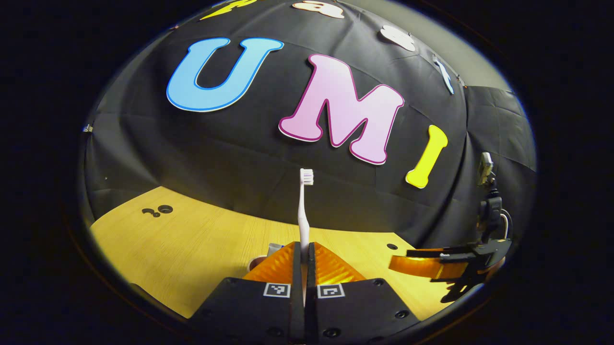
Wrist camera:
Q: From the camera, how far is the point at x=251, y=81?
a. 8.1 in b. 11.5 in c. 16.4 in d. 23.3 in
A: b
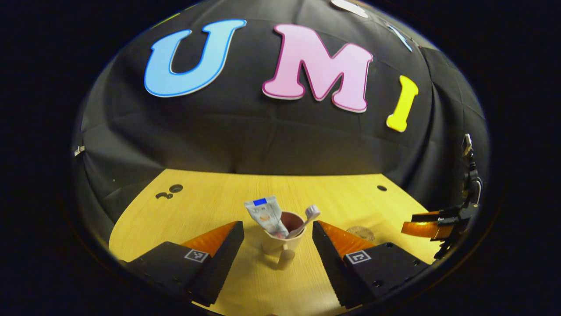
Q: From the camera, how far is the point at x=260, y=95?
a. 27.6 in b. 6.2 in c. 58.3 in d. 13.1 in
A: d
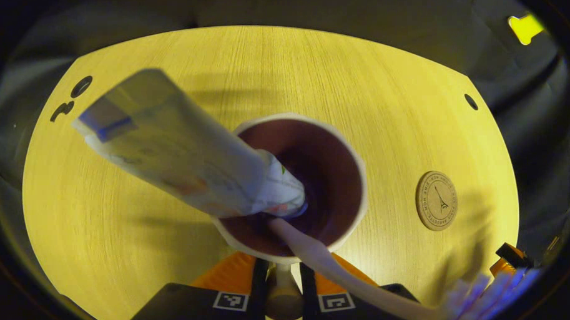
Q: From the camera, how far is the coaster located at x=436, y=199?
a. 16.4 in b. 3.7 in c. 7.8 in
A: c
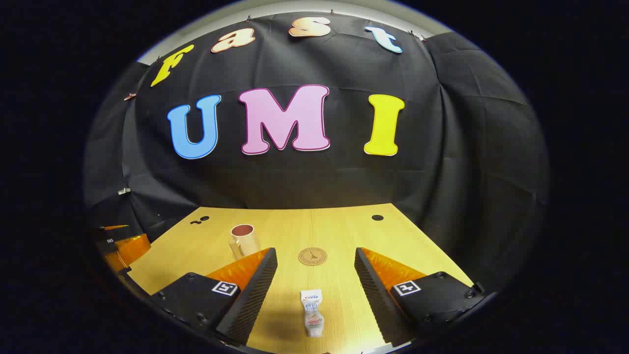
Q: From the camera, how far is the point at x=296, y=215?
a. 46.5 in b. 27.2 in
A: b
